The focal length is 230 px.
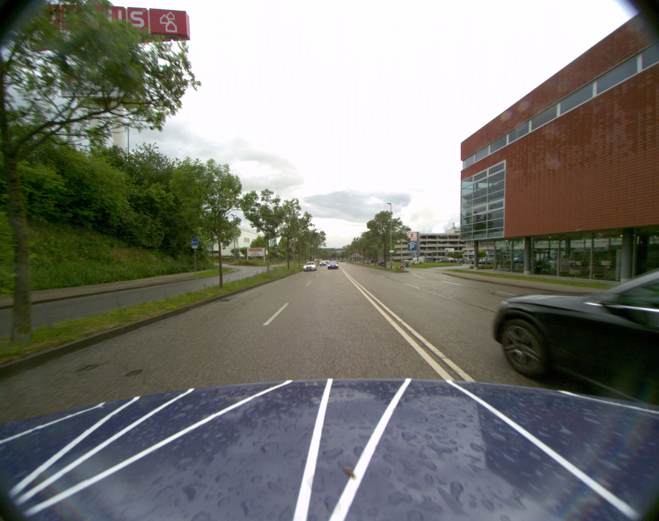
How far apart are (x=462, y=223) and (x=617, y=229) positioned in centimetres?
1667

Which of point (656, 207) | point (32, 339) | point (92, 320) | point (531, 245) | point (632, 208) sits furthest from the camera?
point (531, 245)

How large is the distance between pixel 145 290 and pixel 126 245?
8232 mm

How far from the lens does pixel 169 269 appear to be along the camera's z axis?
66.3 feet

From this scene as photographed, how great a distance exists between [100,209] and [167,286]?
810 centimetres

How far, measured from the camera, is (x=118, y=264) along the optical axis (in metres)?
16.1

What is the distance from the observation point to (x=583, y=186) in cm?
1796

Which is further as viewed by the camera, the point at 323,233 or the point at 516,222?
the point at 323,233

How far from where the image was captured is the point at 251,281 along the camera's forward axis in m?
15.9

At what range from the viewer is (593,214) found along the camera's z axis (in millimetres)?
17384

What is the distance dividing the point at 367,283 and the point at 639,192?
1842 centimetres

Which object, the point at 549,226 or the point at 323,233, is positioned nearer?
the point at 549,226

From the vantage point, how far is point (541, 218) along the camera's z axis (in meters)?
21.3

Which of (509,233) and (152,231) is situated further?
(509,233)

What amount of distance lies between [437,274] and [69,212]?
3199 cm

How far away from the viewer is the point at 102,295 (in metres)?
10.3

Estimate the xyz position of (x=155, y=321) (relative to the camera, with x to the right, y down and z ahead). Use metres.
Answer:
(-4.98, 1.66, 6.56)

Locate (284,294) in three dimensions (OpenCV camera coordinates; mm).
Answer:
(-2369, 1618, 11808)

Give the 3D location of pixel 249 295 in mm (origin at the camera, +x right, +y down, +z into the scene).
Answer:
(-4195, 1686, 11927)

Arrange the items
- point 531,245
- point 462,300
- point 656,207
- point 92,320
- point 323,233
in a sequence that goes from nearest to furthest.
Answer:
point 92,320 < point 462,300 < point 656,207 < point 531,245 < point 323,233

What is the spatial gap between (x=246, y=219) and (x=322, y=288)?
10624mm

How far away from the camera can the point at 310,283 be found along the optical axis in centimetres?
1688

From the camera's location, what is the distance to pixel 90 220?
1449 centimetres
